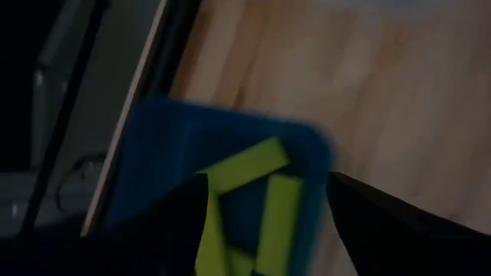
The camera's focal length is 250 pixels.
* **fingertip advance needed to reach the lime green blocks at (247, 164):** 2.7in
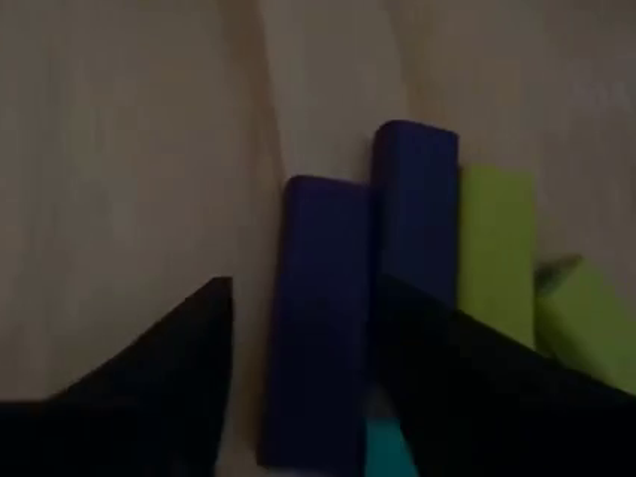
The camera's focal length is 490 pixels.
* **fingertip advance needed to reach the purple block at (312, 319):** 0.6in
